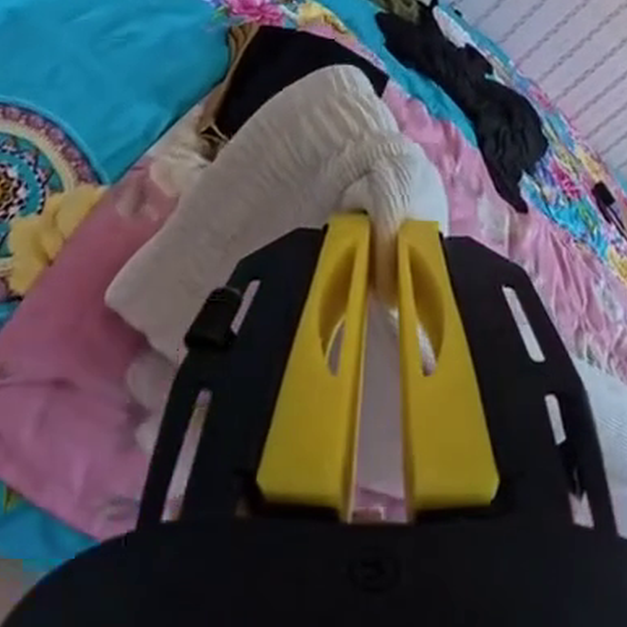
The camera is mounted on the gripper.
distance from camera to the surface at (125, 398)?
0.27 m.
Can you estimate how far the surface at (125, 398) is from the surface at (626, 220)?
1.56 m.
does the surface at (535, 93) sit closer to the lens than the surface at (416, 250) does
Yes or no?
No.
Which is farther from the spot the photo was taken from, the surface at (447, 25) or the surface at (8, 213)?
The surface at (447, 25).
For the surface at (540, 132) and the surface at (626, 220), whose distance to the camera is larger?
The surface at (626, 220).
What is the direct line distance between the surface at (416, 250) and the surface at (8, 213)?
0.29 m.
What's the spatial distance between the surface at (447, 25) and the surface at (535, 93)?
0.62 m.
